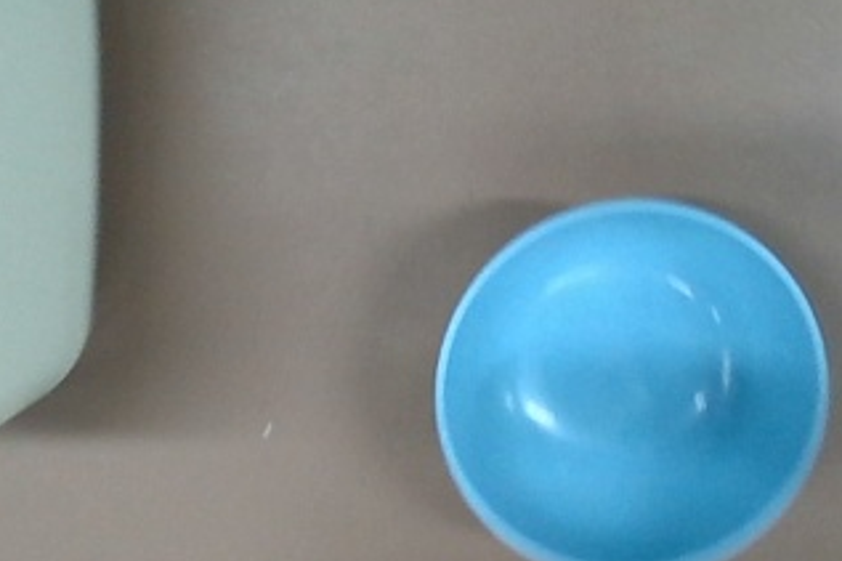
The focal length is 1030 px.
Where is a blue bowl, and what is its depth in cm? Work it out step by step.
Position in the image: (633, 378)
Endpoints: (436, 392), (827, 392)
Size in pixels = 827 − 436 = 391 px
Physical size ≈ 13.7 cm
Depth = focal length × physical size ÷ size in pixels = 1030 × 13.7 ÷ 391 = 36.1 cm
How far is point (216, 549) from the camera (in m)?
0.422
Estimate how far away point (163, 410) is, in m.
0.411
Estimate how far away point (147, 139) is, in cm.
39.2
